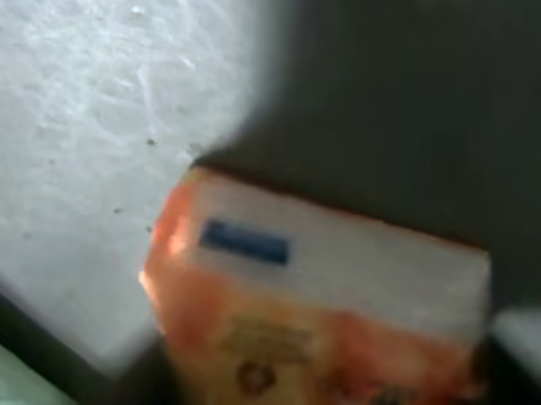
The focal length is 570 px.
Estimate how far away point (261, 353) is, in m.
0.071
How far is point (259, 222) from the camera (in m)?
0.080
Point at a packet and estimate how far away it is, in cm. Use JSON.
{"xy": [319, 305], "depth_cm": 7.3}
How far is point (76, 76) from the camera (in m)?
0.082
